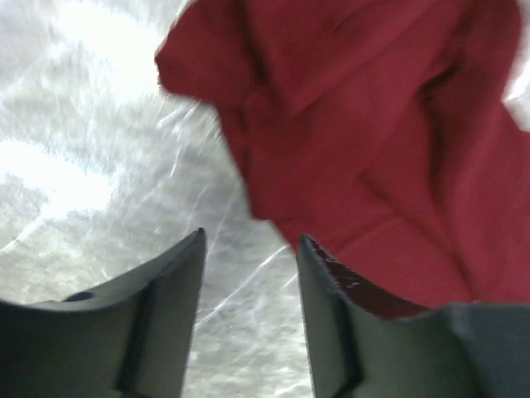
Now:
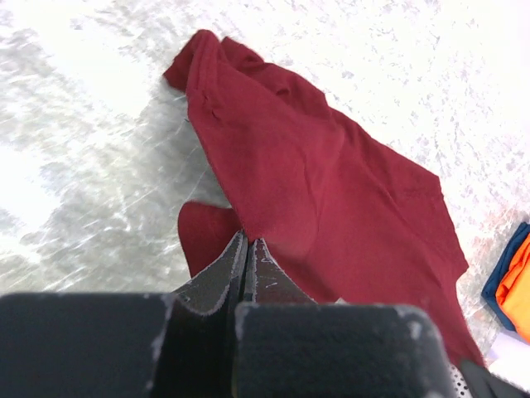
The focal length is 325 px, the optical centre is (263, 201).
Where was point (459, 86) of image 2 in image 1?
out of view
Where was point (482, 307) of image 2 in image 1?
out of view
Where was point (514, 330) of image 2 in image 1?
out of view
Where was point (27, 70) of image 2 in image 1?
out of view
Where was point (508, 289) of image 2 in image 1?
out of view
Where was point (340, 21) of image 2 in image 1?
out of view
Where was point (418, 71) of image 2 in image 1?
out of view
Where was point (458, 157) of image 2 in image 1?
out of view
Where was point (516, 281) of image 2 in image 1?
out of view
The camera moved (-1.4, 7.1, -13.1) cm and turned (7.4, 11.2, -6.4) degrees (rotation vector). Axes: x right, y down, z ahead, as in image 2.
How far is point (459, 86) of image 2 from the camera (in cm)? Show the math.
Same point in image 1: out of view, so can't triangulate
Depth by eye ~ 53.9 cm
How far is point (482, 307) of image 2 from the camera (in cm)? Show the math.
Same point in image 1: out of view, so can't triangulate
Depth by eye ~ 71.0 cm
